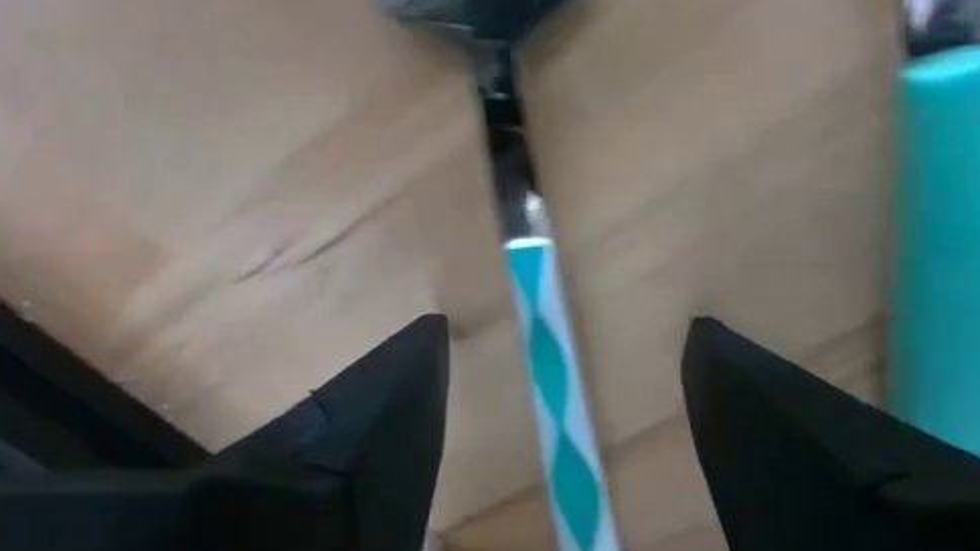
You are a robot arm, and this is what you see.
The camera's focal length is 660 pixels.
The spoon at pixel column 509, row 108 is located 4.5 centimetres from the end effector's fingertips.
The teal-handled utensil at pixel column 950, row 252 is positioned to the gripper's right.
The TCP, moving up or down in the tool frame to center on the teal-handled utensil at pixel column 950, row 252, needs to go 2.4 centimetres up.
